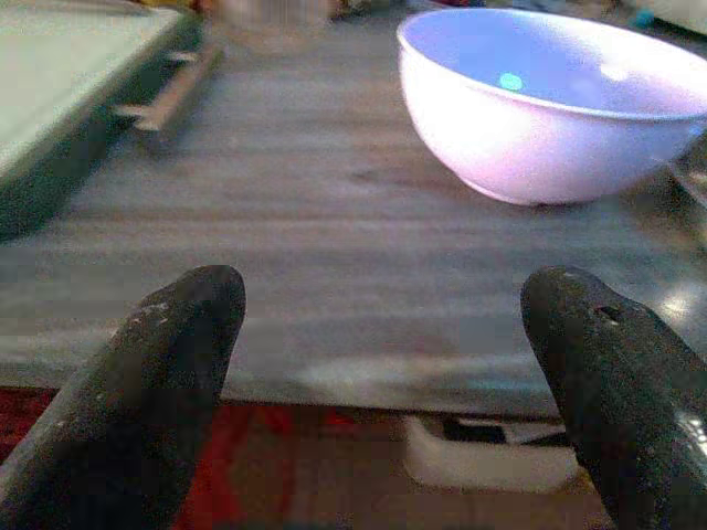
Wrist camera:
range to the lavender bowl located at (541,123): 0.16 m
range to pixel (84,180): 0.21 m
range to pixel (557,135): 0.16 m
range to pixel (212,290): 0.09 m
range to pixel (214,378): 0.08 m
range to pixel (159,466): 0.06 m
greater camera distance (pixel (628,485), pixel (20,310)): pixel (20,310)
